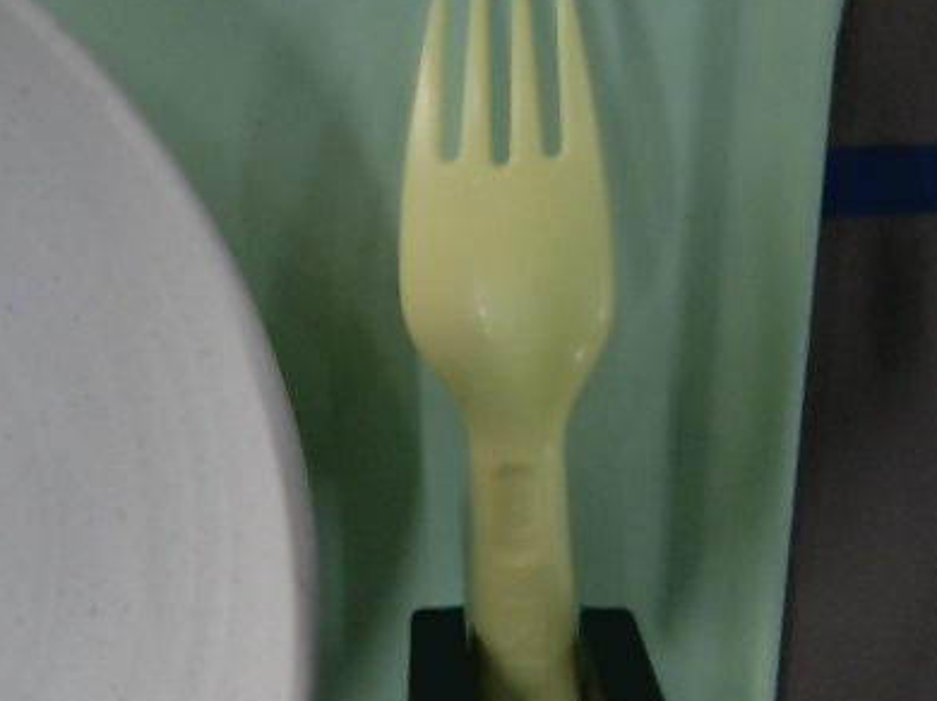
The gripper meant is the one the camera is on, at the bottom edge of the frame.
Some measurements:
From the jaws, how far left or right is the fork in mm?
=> 3 millimeters left.
